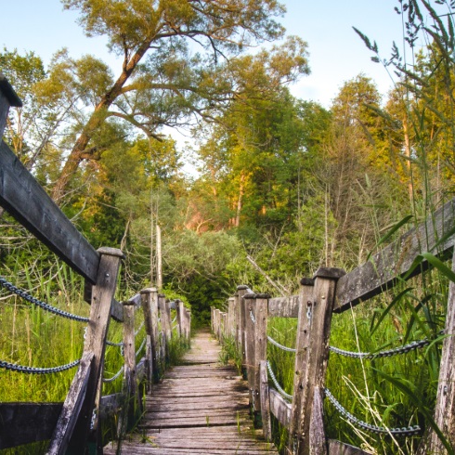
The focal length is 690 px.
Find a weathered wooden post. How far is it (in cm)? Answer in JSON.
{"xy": [129, 369], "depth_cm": 453.1}
